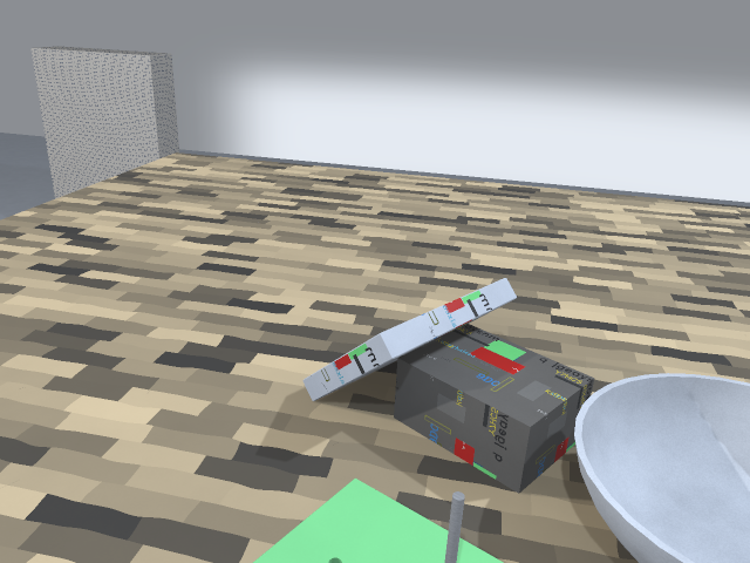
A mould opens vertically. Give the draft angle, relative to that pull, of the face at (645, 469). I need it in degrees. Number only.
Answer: 56
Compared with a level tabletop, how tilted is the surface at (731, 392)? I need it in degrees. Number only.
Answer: 74
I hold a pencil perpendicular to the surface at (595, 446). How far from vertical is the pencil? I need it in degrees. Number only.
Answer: 59
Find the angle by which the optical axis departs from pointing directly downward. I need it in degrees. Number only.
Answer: 67
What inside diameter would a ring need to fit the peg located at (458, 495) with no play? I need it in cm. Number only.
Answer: 0.4
